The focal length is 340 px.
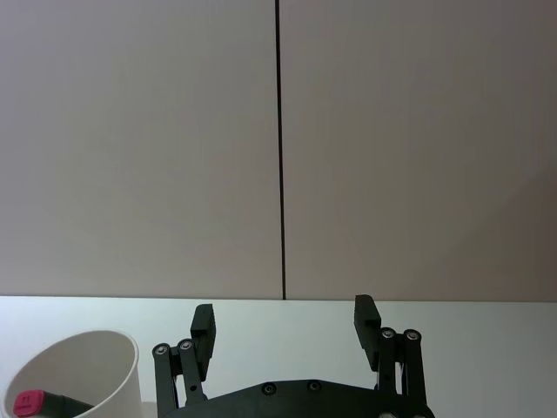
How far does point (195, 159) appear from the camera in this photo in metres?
0.414

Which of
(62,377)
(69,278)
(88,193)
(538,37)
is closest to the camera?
(62,377)

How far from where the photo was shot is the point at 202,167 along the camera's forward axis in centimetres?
41.8

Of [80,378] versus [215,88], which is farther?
[215,88]

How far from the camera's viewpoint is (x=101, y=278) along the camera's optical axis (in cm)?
49.4

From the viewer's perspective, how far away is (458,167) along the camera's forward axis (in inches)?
15.66

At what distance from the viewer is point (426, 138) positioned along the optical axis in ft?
1.266

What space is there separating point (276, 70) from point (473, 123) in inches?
8.84

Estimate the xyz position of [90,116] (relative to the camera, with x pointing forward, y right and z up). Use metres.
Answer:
(0.398, -0.219, 0.109)

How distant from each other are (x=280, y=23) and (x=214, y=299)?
1.202ft

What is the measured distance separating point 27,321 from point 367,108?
0.513m

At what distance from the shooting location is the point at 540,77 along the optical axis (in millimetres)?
351

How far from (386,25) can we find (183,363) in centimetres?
35.3

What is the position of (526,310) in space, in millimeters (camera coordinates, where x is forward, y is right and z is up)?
(458, 336, -136)

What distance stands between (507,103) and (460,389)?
0.309 m

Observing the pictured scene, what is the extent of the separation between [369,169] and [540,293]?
304 mm

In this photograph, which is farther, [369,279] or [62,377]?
[369,279]

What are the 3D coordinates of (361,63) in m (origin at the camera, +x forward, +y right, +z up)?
(0.359, 0.089, 0.154)

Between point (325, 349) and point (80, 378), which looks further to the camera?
point (325, 349)

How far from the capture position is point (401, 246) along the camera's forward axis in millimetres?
447

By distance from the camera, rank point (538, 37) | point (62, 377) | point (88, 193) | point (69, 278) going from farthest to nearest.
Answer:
1. point (69, 278)
2. point (88, 193)
3. point (538, 37)
4. point (62, 377)

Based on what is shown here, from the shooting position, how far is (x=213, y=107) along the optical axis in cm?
38.7

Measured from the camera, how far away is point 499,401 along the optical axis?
13.58 inches
